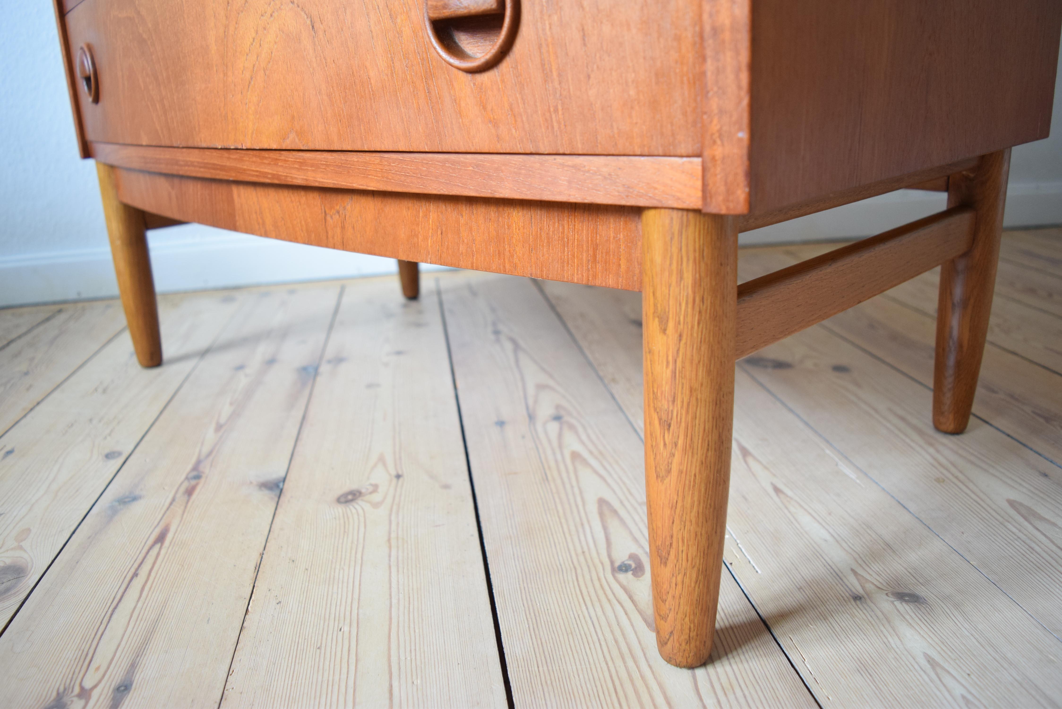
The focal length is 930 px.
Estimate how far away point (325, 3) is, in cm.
54.9
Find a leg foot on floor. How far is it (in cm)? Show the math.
Location: (686, 420)
Edges: (686, 665), (689, 213)
Size in pixels = √((689 - 686)² + (665 - 213)²) = 452 px
Physical size ≈ 23.3 cm
Distance = focal length × physical size / size in pixels = 930 × 23.3 / 452 = 47.9 cm
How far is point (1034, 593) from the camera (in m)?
0.59
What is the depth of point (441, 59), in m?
0.50
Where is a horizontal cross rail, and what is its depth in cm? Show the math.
Location: (846, 278)
Edges: (738, 324), (972, 222)
Size in pixels = √((972 - 738)² + (324 - 222)²) = 255 px
Physical size ≈ 15.9 cm
Distance = focal length × physical size / size in pixels = 930 × 15.9 / 255 = 58.0 cm
